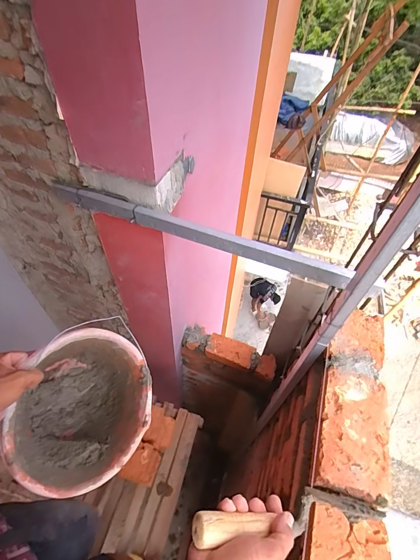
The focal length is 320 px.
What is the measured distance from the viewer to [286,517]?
0.369 meters

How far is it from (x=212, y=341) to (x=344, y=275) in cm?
88.6

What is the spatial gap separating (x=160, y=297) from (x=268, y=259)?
1.592ft

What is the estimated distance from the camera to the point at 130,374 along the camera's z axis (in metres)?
0.631

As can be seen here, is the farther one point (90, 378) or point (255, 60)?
point (255, 60)

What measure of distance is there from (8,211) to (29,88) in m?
0.482

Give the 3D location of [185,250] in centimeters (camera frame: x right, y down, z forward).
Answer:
(-7.9, -9.6, 102.0)

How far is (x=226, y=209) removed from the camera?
1.527 meters

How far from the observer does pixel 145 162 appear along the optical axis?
0.610 m

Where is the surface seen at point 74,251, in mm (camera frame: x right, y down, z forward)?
(-441, -93, 1018)

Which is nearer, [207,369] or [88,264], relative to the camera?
[88,264]

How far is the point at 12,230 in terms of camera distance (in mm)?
1053

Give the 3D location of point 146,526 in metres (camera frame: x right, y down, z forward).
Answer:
(-0.225, 0.875, 1.125)

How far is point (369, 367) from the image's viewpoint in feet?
1.914

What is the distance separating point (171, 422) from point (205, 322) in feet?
1.855

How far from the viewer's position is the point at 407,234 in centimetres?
35.9

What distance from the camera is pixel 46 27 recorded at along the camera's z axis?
564 millimetres

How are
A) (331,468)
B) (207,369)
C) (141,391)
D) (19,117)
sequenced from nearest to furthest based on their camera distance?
(331,468)
(141,391)
(19,117)
(207,369)

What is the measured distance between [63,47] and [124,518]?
1401 millimetres

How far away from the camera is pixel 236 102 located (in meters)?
1.499

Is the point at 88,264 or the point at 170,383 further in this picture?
the point at 170,383

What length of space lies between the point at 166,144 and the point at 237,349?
3.179ft

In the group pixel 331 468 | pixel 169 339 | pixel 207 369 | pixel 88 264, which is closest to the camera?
pixel 331 468
